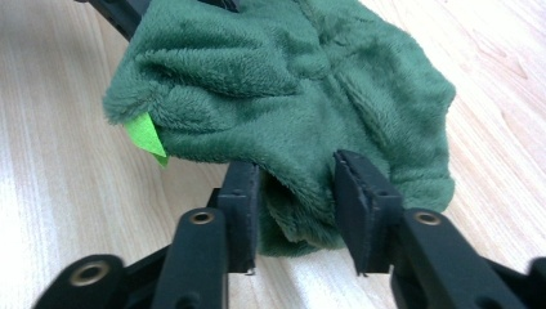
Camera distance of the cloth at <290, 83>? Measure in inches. 4 in.
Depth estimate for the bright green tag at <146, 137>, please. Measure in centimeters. 11 cm.
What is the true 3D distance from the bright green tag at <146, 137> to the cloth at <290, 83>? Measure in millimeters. 58 mm.
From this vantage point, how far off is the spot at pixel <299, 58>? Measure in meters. 0.13 m.
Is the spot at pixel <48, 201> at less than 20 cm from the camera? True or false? True.
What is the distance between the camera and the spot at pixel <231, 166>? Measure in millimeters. 87 mm.
